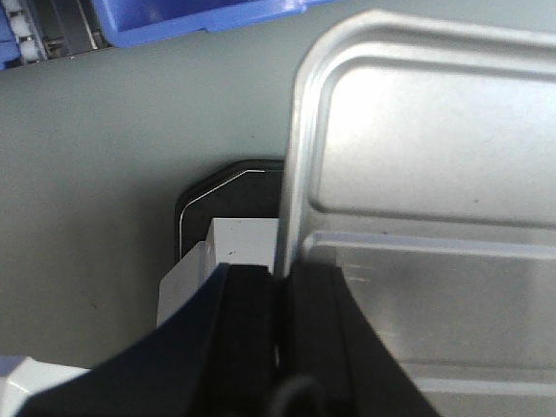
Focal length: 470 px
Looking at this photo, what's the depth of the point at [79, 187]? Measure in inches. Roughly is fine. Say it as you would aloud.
Thirty-six inches
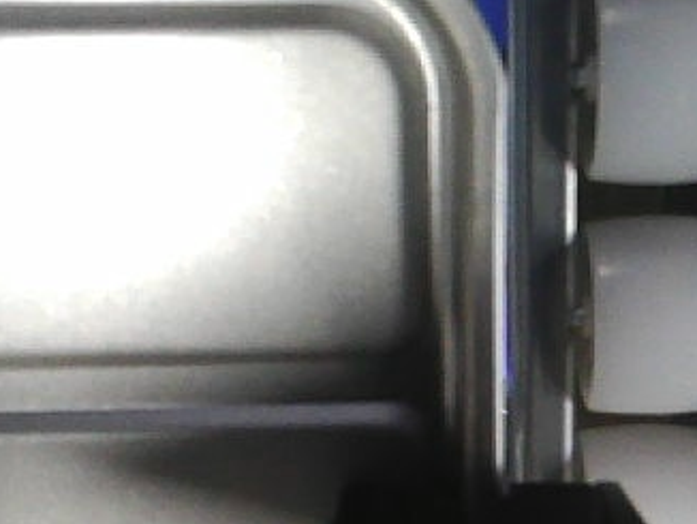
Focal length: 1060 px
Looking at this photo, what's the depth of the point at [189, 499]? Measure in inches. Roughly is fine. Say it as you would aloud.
Five inches
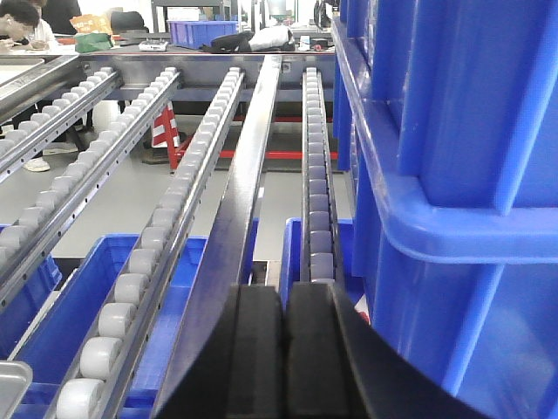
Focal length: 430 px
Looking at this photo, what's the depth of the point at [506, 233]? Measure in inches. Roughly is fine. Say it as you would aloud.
Seven inches
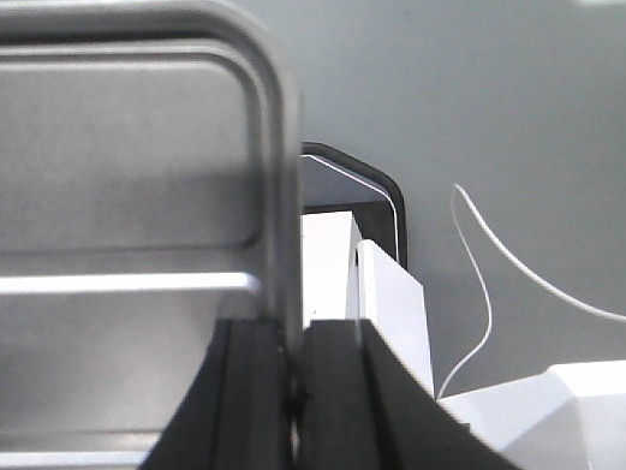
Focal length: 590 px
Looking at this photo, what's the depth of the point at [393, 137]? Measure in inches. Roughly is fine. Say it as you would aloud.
Forty-one inches
